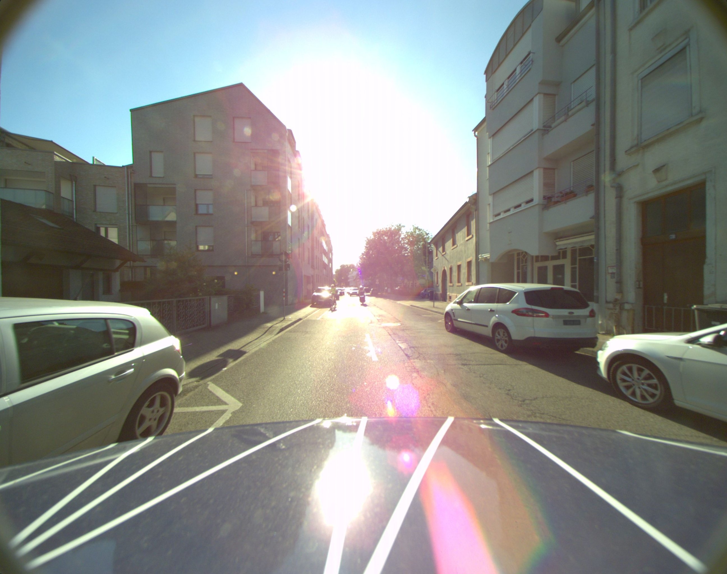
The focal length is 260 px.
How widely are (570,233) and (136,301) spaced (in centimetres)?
1946

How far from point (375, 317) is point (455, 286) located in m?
9.98

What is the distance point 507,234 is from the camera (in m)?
11.1

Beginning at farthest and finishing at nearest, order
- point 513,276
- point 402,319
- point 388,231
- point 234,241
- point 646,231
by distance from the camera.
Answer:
point 388,231
point 234,241
point 513,276
point 402,319
point 646,231

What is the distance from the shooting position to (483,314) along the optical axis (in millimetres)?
6602

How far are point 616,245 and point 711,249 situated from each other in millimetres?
1916

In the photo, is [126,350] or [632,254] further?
[632,254]

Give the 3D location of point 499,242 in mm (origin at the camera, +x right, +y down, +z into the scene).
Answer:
(6110, -2165, 11634)

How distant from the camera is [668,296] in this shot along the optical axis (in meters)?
6.06

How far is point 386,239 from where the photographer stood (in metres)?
59.4

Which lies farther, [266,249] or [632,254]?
[266,249]

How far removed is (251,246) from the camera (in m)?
20.4

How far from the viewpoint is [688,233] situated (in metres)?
5.68

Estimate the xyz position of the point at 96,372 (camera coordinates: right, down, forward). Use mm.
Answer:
(-2203, 675, 2099)

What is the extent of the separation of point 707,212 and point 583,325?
3545mm

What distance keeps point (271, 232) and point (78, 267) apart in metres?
12.5

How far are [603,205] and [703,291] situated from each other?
3174mm

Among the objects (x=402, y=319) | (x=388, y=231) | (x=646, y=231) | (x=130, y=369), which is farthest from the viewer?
(x=388, y=231)

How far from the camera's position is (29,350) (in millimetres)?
1764

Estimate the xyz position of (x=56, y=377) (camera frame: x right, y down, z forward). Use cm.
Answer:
(-258, 73, 214)

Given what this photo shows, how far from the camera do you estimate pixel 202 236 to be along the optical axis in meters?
20.2

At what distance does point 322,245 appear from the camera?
1893 inches
